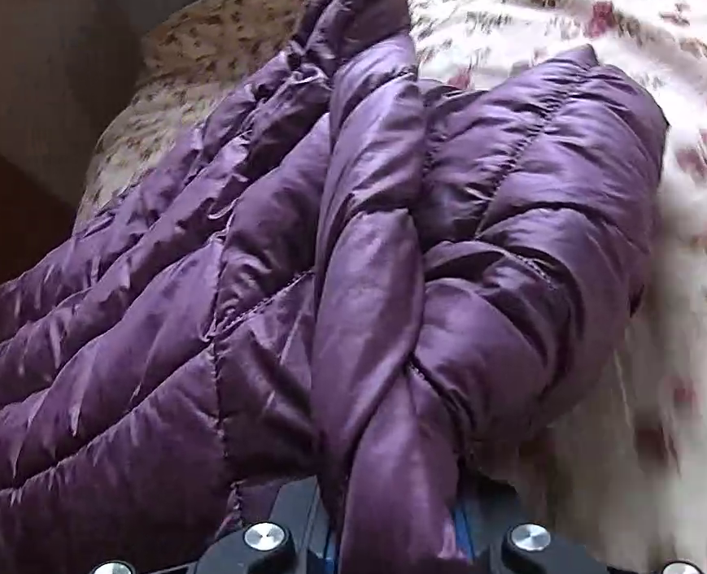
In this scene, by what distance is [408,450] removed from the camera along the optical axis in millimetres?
82

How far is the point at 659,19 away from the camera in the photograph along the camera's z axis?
0.729ft

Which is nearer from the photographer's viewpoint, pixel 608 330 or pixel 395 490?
pixel 395 490

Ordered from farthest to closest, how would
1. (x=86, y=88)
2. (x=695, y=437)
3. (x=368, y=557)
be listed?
1. (x=86, y=88)
2. (x=695, y=437)
3. (x=368, y=557)

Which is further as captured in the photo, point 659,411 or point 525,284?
point 659,411

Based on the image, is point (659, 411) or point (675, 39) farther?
point (675, 39)

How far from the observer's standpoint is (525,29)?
285 mm

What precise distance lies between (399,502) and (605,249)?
0.235ft

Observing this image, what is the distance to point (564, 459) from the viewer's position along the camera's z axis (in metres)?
0.14

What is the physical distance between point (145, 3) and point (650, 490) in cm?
111.7

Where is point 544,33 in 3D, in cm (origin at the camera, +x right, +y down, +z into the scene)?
(11.7, -16.2, 27.3)

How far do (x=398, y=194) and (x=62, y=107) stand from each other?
153.1cm

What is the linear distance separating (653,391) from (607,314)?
5.4cm

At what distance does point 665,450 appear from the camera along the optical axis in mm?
124

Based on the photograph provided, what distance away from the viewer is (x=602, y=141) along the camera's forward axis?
0.12 meters

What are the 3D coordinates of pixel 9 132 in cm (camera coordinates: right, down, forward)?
(-105.9, -49.1, 123.6)

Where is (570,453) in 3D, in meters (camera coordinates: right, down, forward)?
(0.068, 0.051, 0.141)

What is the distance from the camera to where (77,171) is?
4.748 feet

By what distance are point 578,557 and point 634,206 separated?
0.09 meters

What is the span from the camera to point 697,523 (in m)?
0.11

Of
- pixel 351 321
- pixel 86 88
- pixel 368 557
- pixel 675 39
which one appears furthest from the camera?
pixel 86 88

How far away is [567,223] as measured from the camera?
0.10m

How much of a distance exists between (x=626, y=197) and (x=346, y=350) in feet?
0.26
